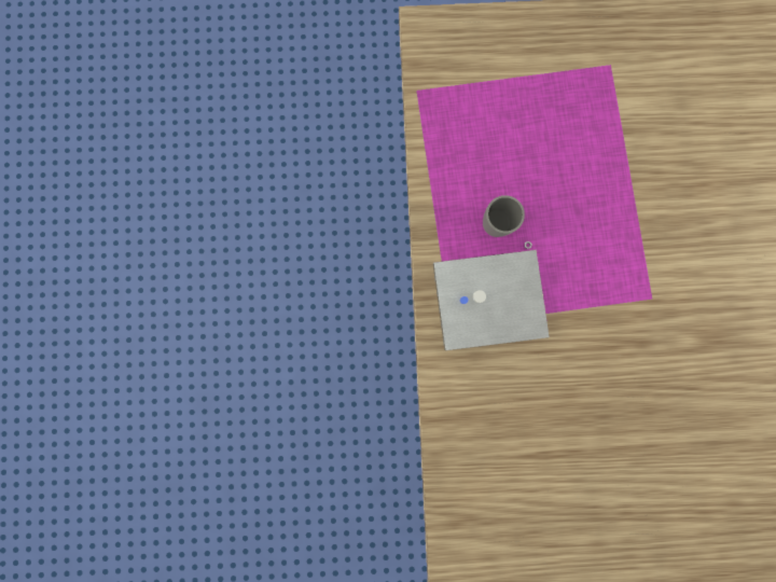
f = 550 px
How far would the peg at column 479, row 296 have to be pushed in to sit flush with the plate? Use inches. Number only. 0.4
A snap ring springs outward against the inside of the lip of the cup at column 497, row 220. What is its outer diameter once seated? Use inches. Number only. 1.8
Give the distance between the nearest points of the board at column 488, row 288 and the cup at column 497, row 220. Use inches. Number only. 1.0
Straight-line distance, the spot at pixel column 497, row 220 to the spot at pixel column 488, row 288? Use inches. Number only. 4.0
